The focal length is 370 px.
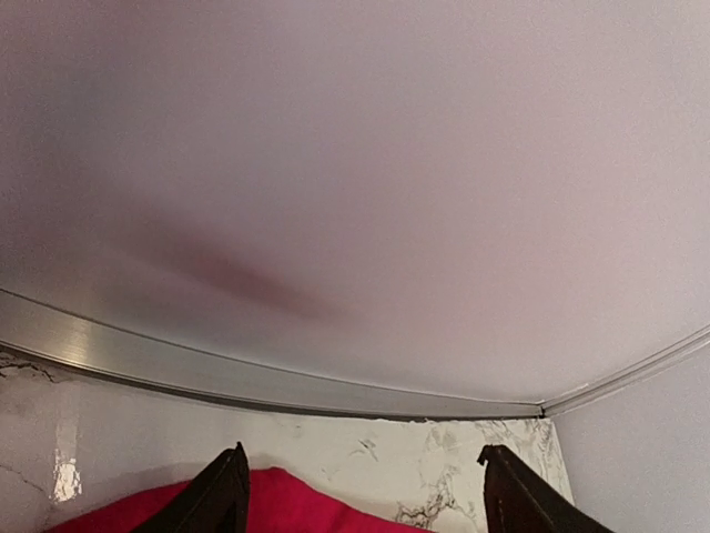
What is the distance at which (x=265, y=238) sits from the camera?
110 mm

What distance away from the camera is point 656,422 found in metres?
0.55

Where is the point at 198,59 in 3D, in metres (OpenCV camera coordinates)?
(-0.032, -0.042, 0.061)

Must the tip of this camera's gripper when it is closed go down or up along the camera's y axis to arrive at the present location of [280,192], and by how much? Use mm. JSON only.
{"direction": "up", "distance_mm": 74}

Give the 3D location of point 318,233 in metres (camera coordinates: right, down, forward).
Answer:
(-0.013, -0.012, 0.113)

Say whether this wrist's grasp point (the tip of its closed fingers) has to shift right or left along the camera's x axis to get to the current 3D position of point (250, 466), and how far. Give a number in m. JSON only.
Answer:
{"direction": "left", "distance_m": 0.049}

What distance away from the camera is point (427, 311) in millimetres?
174

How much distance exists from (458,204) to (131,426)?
13.8cm

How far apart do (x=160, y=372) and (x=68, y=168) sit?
9.1 centimetres

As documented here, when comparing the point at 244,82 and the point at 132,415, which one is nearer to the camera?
the point at 244,82

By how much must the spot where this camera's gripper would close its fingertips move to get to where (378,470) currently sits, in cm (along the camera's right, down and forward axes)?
(0.9, 6.5, 11.2)

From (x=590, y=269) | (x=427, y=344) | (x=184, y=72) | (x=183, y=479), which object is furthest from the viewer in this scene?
(x=427, y=344)

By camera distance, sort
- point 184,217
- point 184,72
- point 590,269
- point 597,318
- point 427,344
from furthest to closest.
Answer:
point 597,318
point 427,344
point 590,269
point 184,217
point 184,72

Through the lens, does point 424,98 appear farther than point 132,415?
No

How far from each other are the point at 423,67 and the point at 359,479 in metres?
0.20

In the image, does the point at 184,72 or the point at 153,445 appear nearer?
the point at 184,72

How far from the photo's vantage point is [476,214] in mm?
120

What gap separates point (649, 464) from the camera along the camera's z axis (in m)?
0.53

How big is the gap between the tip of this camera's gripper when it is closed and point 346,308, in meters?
0.07

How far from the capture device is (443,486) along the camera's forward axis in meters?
0.25

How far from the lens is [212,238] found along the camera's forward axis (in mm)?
104

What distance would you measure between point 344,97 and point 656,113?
104mm

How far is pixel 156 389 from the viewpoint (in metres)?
0.13

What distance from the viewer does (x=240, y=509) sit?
0.277ft

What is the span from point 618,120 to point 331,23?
0.301 ft

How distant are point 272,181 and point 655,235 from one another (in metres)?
0.20

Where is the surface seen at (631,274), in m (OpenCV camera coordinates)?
(0.173, 0.001, 0.198)
